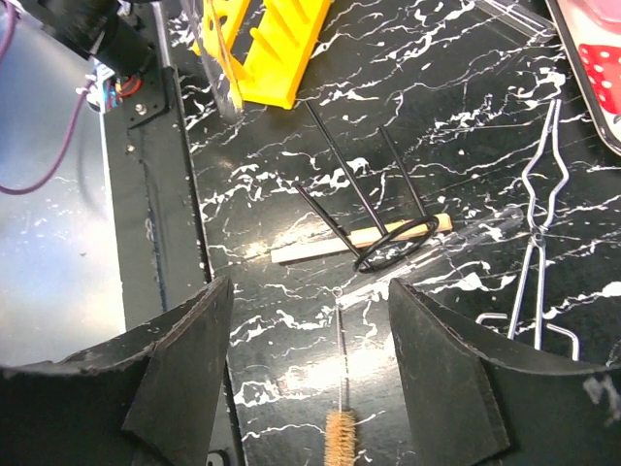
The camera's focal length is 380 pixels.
Q: If the tan-bristled brush located at (342, 421) were slid to the wooden stick located at (322, 248), which way would it move in the image, down or up?
A: up
Q: To line up sideways with the wooden stick located at (322, 248), should the gripper move to the left or to the right?
A: right
Q: Name the horizontal direction in the image that the tan-bristled brush located at (342, 421) should be moved to align with the gripper.
A: left
